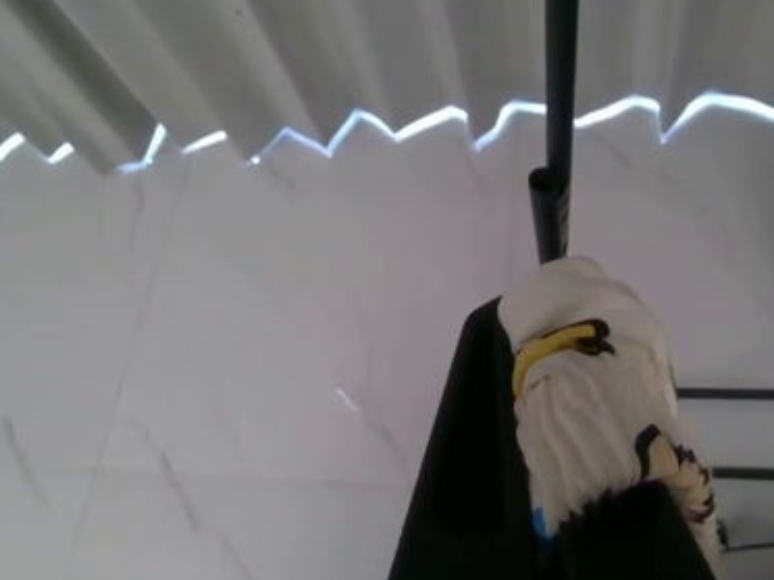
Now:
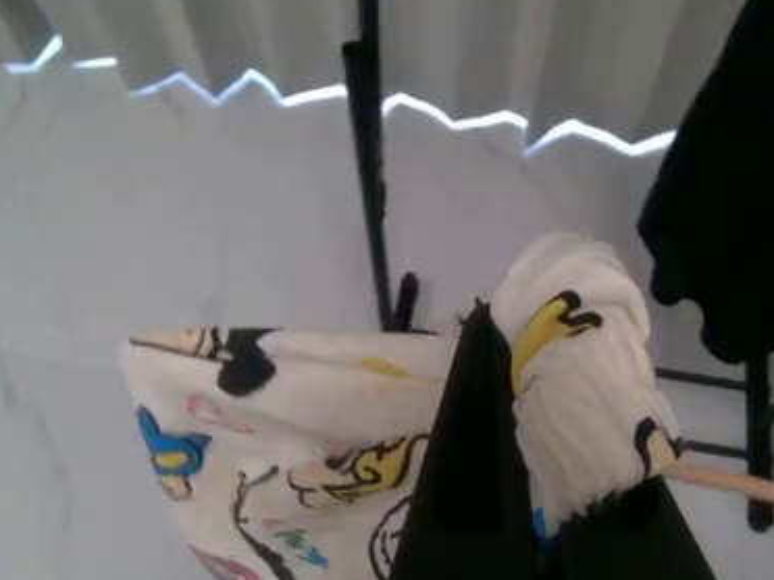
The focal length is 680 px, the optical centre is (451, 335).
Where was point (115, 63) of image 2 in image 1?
[224, 136]
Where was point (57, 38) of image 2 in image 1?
[160, 127]
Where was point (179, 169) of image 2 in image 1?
[306, 236]
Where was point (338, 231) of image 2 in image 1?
[481, 273]
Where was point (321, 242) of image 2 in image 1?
[466, 288]
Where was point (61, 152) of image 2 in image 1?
[190, 242]
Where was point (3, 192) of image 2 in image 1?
[146, 295]
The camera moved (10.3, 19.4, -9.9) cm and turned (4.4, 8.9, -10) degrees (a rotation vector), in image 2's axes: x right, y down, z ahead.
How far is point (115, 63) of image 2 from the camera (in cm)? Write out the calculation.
Same point in image 1: (224, 136)
Lens distortion: small
With the camera's turn undone = (224, 136) rotated by (-4.4, -8.9, 10) degrees = (143, 134)
Disparity in y = 134 - 63 = 71 px
Pixels from centre = 134 - 335 = -201 px
Depth = (focal length * move down - pixels from centre * move ahead) / disparity = (680 * 19.4 - (-201) * (-9.9)) / 71 = (13192 - 1989.9) / 71 = 11202.1 / 71 = 157.8 cm
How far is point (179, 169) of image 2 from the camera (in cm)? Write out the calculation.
Same point in image 1: (306, 236)
Lens distortion: small
With the camera's turn undone = (306, 236) rotated by (-4.4, -8.9, 10) degrees = (209, 252)
Disparity in y = 252 - 169 = 83 px
Pixels from centre = 252 - 335 = -83 px
Depth = (focal length * move down - pixels from centre * move ahead) / disparity = (680 * 19.4 - (-83) * (-9.9)) / 83 = (13192 - 821.7) / 83 = 12370.3 / 83 = 149.0 cm
